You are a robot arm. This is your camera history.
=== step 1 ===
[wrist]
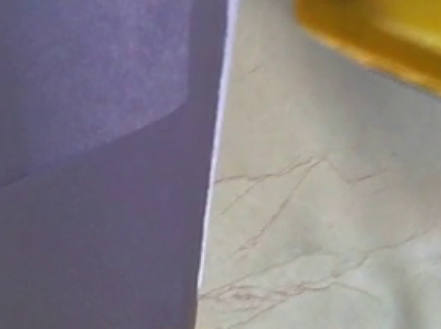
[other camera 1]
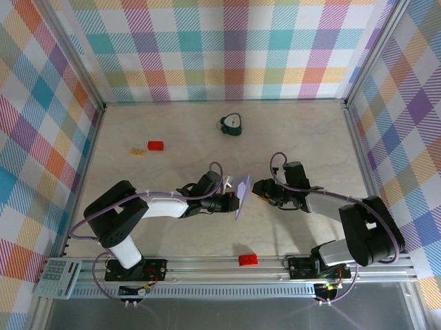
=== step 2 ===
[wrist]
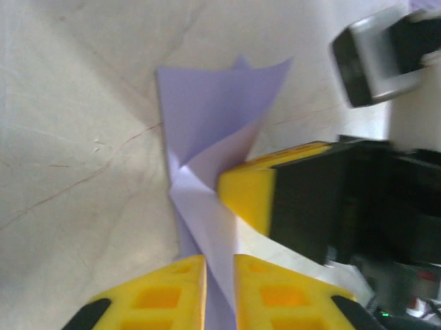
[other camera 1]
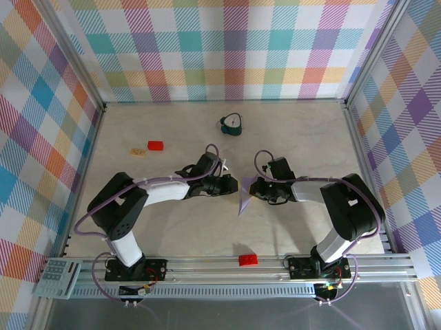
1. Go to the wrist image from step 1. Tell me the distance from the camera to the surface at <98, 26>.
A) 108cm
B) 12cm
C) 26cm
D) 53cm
B
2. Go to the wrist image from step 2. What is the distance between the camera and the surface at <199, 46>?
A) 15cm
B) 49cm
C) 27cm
A
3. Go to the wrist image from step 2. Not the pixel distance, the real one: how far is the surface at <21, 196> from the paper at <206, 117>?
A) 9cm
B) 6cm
A
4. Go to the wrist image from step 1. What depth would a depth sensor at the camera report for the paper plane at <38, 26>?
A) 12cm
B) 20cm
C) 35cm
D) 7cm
A
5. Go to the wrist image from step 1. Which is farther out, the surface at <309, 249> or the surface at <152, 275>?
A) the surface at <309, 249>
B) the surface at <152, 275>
A
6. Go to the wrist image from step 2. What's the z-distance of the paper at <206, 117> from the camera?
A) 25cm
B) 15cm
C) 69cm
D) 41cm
B
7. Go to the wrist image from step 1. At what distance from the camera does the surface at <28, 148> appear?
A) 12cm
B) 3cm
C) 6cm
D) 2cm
A
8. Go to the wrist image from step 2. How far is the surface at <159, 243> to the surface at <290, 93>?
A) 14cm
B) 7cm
A
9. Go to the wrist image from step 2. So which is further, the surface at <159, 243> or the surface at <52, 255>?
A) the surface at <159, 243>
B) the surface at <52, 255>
A
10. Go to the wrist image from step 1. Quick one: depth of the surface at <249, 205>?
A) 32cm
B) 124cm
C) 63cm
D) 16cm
D
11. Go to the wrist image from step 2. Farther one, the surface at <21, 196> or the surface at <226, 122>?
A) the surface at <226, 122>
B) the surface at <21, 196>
A
